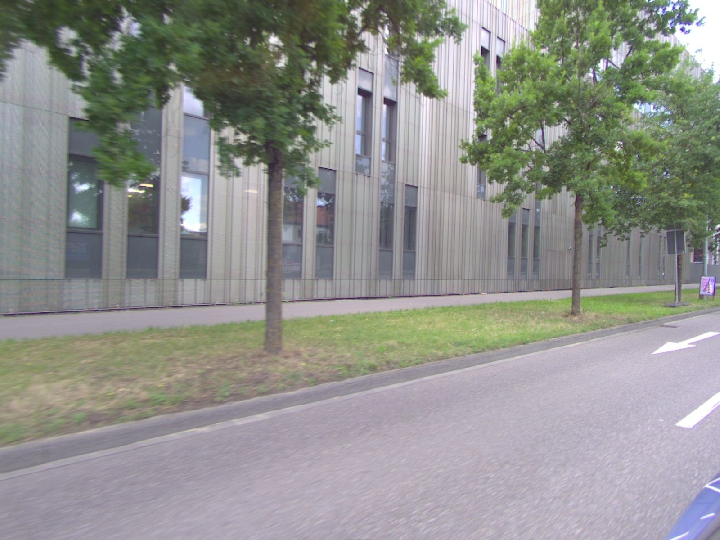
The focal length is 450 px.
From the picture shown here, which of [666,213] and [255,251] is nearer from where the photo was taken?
[255,251]

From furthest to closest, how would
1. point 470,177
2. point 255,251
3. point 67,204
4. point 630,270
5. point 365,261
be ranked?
point 630,270 → point 470,177 → point 365,261 → point 255,251 → point 67,204

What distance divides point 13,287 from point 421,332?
8.97 metres

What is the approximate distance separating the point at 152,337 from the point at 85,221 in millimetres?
4836

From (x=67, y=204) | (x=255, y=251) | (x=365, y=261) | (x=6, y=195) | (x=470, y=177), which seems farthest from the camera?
(x=470, y=177)

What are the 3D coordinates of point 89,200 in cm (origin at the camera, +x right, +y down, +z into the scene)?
(-664, -165, 1095)

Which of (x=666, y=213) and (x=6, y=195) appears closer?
(x=6, y=195)

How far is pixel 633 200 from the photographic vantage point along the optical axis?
19140 mm

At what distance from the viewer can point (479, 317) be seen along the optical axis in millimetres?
11825

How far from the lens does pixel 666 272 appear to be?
3906 cm

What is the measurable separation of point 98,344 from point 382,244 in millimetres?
11672

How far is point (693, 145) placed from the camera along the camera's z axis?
16.9 metres

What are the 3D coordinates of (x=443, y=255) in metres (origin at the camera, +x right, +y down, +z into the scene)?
(3.67, -0.62, 19.46)

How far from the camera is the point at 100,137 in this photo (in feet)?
13.9

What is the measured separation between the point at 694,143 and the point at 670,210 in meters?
3.02

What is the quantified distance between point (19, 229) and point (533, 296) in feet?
61.7

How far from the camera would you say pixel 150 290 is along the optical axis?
11709mm

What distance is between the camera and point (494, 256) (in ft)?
71.9

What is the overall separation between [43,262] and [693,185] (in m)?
23.2

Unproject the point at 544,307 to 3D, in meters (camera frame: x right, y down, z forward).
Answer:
(6.21, 1.20, 15.04)

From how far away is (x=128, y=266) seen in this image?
11.4 metres

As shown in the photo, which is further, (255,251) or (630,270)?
(630,270)

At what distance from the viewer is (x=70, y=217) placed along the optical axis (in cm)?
1069
